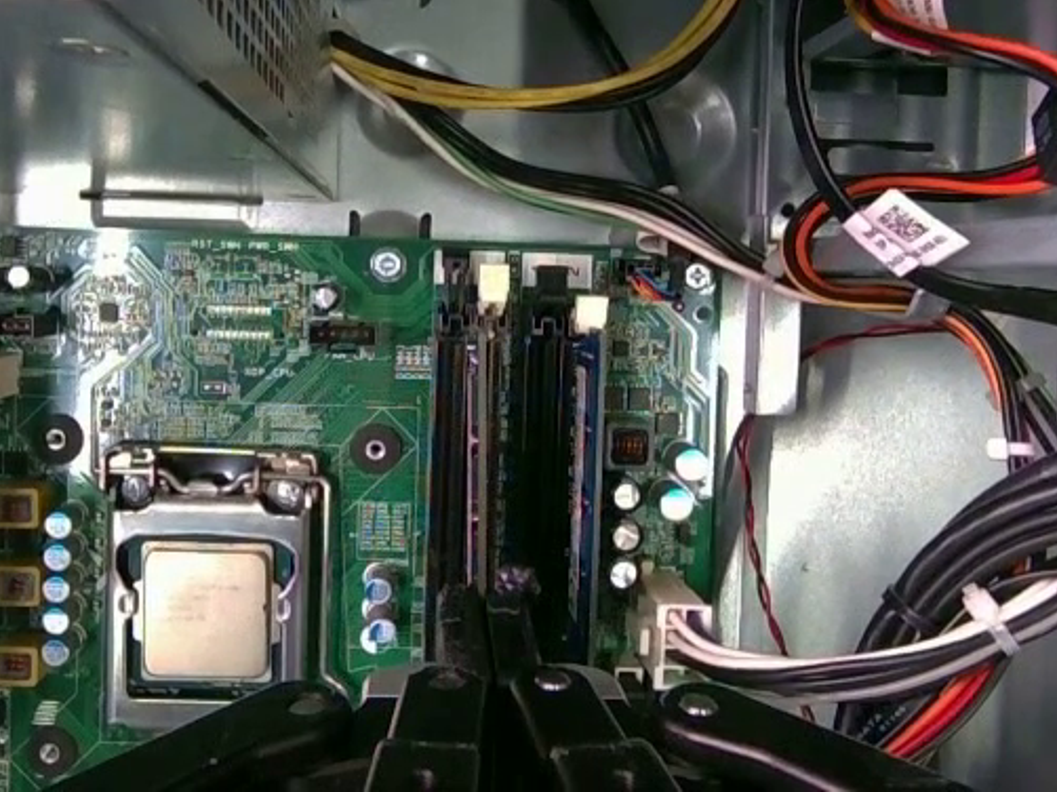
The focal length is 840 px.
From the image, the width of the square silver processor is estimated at 3 centimetres.
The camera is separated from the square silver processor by 19 centimetres.
